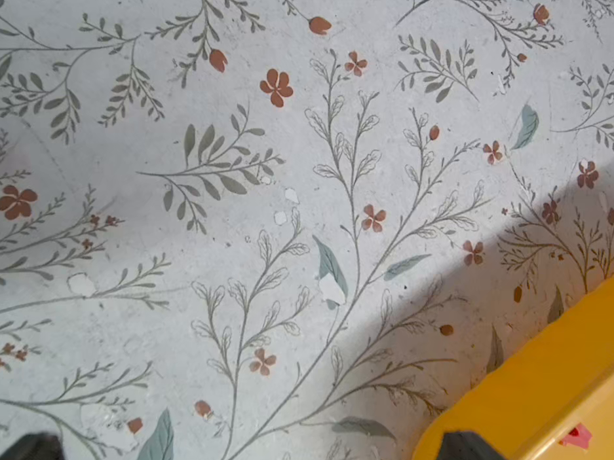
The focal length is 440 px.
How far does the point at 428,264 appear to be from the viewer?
245mm

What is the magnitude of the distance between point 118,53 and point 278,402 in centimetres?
17.3

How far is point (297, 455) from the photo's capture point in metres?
0.218

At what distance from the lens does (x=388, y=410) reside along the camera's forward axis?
23.6 centimetres

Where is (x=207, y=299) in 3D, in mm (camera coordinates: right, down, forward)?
(-48, 30, 207)

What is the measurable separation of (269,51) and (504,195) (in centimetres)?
15.4

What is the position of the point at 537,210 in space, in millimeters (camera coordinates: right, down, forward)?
(134, -11, 271)

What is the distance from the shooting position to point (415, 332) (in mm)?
242

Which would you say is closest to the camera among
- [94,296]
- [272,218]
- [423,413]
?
[94,296]

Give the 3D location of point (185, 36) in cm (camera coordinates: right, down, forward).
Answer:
(-5.9, -8.8, 20.5)

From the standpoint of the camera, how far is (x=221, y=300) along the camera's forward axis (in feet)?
0.686

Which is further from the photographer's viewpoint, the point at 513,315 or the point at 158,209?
the point at 513,315

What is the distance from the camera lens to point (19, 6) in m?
0.179

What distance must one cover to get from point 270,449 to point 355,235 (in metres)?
0.106

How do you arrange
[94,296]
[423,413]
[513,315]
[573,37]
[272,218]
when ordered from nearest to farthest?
[94,296], [272,218], [423,413], [513,315], [573,37]

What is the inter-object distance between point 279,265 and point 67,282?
0.317 ft

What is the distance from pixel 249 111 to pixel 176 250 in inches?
2.88

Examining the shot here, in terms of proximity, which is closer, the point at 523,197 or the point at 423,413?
the point at 423,413

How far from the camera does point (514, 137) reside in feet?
0.875

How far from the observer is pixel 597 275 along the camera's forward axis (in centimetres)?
28.5

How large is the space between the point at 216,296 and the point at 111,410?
65 millimetres

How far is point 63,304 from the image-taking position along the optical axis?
0.609 feet

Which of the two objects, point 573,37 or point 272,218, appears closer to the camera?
point 272,218
